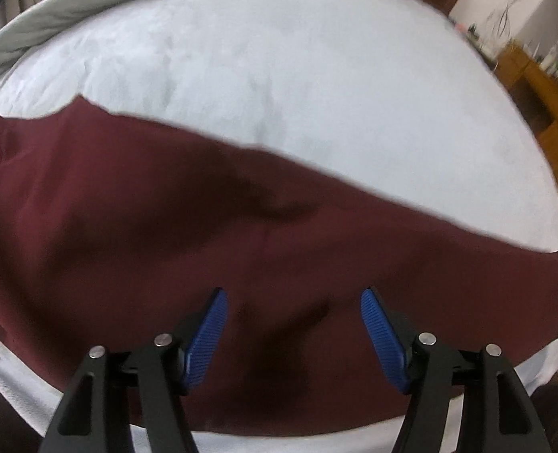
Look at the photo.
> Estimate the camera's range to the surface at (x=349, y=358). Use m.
0.163 m
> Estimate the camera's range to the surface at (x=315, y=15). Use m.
0.403 m
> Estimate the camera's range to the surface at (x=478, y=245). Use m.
0.232 m
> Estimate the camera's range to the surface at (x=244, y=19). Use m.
0.337 m
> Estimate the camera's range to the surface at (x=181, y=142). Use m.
0.194 m
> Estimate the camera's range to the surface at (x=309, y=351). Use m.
0.161 m
